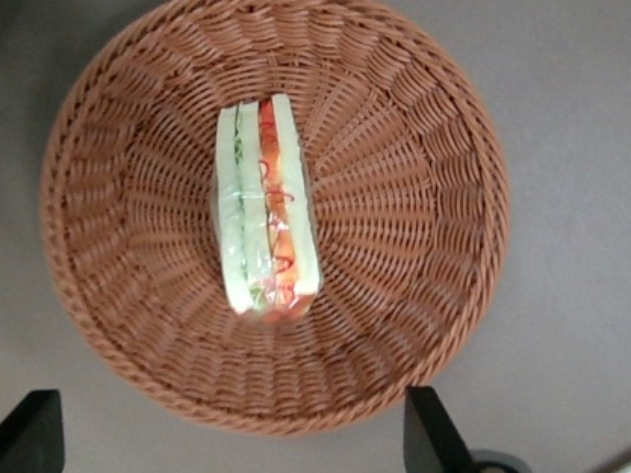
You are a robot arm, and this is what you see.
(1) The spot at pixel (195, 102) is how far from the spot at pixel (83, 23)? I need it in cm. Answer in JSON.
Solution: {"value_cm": 9.5}
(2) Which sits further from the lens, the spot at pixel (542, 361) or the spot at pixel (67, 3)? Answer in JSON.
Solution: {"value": "spot at pixel (542, 361)"}
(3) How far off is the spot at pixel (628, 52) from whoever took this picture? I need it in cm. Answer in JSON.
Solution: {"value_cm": 38.8}
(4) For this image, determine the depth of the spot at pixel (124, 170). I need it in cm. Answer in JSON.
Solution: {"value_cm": 40.1}
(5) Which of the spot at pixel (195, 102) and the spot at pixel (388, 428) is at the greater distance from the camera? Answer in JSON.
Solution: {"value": "spot at pixel (388, 428)"}
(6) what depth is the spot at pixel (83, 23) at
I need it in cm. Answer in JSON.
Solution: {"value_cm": 38.7}
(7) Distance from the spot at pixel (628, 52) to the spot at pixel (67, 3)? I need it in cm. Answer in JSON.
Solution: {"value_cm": 37.9}
